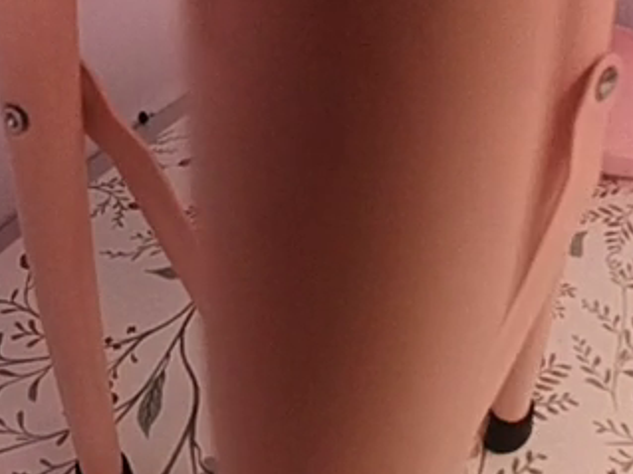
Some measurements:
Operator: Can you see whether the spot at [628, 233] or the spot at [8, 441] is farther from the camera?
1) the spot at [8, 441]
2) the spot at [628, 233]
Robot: 2) the spot at [628, 233]
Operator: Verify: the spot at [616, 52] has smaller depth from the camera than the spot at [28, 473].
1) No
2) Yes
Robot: 1) No
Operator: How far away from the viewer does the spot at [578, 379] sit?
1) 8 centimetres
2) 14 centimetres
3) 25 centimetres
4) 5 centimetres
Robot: 3) 25 centimetres
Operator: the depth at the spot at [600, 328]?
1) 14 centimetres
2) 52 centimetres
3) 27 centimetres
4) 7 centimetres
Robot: 3) 27 centimetres
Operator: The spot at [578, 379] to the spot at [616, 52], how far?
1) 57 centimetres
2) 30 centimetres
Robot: 2) 30 centimetres
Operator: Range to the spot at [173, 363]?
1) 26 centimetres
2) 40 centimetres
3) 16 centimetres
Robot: 1) 26 centimetres
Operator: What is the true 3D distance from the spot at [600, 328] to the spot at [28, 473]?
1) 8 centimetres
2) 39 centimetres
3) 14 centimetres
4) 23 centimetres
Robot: 4) 23 centimetres
